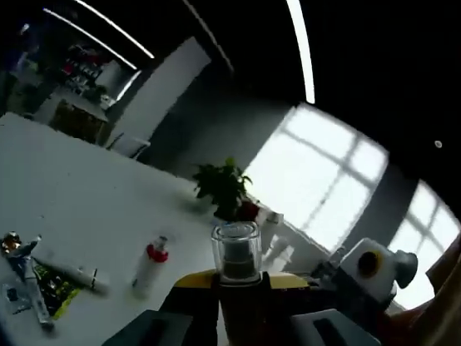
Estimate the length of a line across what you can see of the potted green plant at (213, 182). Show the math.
Real size ≈ 34.3 cm
Opposite edges: (196, 174), (246, 197)
Apparent size = sqrt((246 - 196)^2 + (197 - 174)^2) = 55 px
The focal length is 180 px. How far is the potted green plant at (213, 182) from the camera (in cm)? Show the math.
Depth = focal length * real size / apparent size = 180 * 34.3 / 55 = 112.3 cm
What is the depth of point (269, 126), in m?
2.55
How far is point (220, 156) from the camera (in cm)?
274.5
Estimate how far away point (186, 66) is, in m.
2.18
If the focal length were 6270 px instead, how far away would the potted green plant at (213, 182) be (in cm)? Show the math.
Depth = focal length * real size / apparent size = 6270 * 34.3 / 55 = 3910.2 cm
